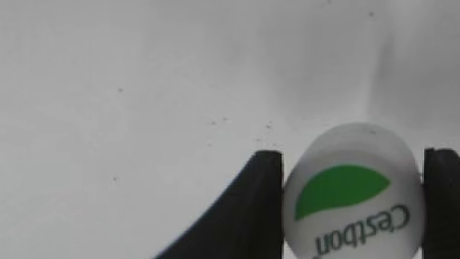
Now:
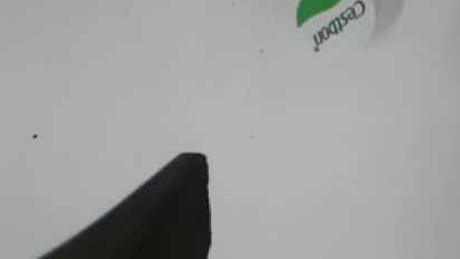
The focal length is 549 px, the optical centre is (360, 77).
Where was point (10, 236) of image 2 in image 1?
out of view
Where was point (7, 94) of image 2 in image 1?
out of view
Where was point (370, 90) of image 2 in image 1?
hidden
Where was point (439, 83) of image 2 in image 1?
out of view
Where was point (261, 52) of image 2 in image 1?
hidden
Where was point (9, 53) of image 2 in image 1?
out of view
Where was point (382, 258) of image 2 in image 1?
out of view
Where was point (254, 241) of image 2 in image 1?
out of view
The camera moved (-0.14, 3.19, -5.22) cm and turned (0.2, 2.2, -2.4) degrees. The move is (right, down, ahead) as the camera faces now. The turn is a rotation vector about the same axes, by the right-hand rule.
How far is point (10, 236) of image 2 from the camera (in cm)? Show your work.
In image 1: out of view, so can't triangulate
Depth by eye: about 21.3 cm
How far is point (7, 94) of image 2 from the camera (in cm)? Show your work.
In image 1: out of view, so can't triangulate
Depth by eye: about 19.4 cm
